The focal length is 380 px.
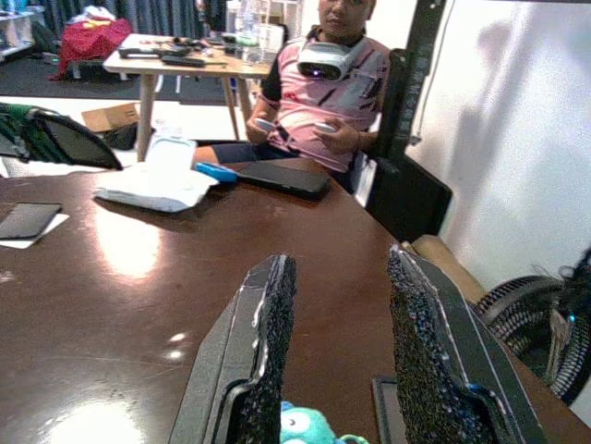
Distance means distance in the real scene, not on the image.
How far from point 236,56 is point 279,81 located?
0.48 metres

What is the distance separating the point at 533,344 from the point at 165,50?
149.3cm

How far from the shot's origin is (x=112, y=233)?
0.48 metres

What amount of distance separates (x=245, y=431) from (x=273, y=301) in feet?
0.09

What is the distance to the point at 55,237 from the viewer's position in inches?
18.20

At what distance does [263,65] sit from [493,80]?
2.640 ft

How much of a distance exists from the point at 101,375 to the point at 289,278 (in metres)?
0.29

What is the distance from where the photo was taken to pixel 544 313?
27.23 inches

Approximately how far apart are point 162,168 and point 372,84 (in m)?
0.68

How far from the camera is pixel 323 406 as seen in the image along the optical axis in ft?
1.02

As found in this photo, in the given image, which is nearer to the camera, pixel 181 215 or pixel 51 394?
pixel 51 394

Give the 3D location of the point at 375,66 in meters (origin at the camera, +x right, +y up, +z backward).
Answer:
(0.215, 0.421, -1.014)

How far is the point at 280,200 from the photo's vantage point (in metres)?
0.60

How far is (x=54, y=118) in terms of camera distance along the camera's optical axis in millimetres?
781

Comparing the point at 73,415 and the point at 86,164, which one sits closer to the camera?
the point at 73,415

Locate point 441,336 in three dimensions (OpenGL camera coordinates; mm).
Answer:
(28, -22, -72)

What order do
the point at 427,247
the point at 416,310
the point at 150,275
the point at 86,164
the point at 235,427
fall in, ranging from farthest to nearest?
the point at 427,247 > the point at 86,164 > the point at 150,275 > the point at 416,310 > the point at 235,427

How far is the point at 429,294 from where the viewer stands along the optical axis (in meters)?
0.08

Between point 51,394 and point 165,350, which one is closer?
point 51,394

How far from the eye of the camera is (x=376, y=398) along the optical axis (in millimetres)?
318

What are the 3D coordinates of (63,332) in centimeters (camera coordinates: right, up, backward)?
(-21.6, -10.3, -34.5)

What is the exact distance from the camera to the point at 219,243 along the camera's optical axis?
1.599 feet

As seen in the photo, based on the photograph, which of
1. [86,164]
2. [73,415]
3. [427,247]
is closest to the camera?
[73,415]
